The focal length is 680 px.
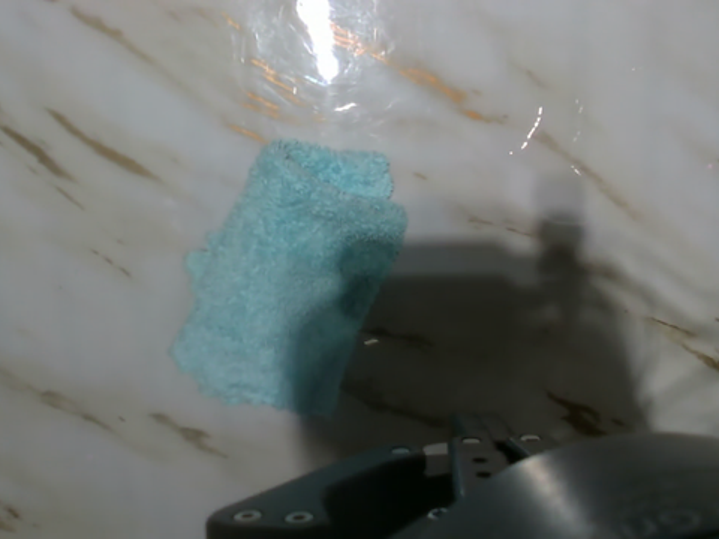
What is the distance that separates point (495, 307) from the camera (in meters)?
0.427

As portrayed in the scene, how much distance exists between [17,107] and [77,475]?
0.234m

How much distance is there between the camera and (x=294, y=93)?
1.312 feet

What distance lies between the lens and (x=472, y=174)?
41.2 centimetres

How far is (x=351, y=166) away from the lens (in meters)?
0.391

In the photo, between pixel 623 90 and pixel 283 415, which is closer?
pixel 623 90

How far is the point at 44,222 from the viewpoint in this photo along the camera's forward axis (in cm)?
41.0

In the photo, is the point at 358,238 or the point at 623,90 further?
the point at 623,90

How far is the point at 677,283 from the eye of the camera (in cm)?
42.8

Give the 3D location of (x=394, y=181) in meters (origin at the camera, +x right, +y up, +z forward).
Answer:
(0.021, 0.053, 0.412)

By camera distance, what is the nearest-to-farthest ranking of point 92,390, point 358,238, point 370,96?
point 358,238
point 370,96
point 92,390

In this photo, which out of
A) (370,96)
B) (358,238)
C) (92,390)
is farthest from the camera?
(92,390)

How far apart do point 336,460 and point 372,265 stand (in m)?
0.138

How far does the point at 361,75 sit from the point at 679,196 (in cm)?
20.8

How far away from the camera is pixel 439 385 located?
436mm

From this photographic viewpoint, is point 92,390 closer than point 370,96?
No

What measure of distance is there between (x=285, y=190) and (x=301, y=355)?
4.18 inches

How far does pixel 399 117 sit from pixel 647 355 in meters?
0.220

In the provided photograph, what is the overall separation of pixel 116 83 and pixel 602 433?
14.71 inches

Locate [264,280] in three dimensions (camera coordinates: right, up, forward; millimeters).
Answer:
(-53, -6, 375)

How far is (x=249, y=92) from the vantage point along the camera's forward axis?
0.399m

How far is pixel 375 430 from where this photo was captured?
44.1cm

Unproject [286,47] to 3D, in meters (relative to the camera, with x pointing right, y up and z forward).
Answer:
(-0.042, 0.129, 0.395)
